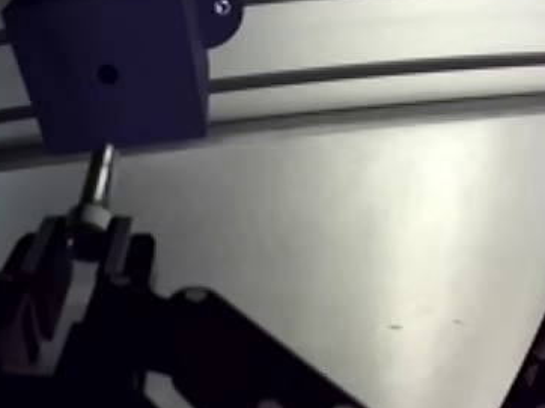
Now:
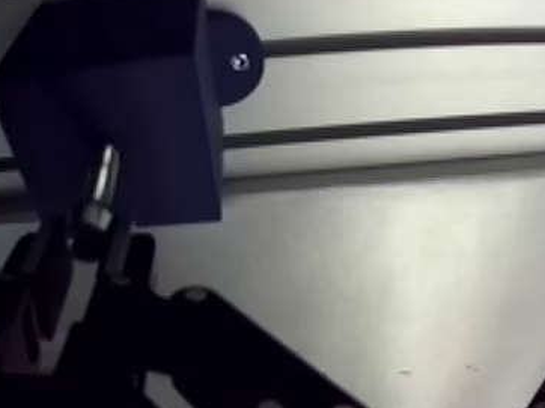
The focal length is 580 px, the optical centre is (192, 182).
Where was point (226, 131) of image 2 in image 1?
[211, 74]
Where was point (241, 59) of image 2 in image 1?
[223, 5]
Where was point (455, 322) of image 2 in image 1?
[439, 271]
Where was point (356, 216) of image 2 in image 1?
[334, 154]
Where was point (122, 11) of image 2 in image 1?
out of view
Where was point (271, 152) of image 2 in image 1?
[254, 96]
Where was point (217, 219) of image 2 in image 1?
[204, 135]
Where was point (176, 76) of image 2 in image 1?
out of view
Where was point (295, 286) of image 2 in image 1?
[283, 231]
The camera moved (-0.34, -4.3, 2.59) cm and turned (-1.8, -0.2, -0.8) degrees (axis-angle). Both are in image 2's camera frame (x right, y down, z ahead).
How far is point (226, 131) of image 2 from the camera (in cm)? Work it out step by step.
Match in image 1: (211, 74)
Lens distortion: small
Without the rotation = (211, 74) rotated by (1.8, 0.2, 0.8) degrees = (215, 55)
Parallax in y = 55 − 131 = -76 px
Pixels from centre = 55 − 182 = -127 px
Depth = (focal length × move down − pixels from centre × move ahead) / parallax = (580 × (-4.3) − (-127) × 2.59) / (-76) = (-2494 − (-328.93)) / (-76) = -2165.07 / (-76) = 28.5 cm
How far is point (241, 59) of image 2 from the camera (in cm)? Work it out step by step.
Match in image 1: (223, 5)
Lens distortion: too large to triangulate
Depth by eye ≈ 24.7 cm
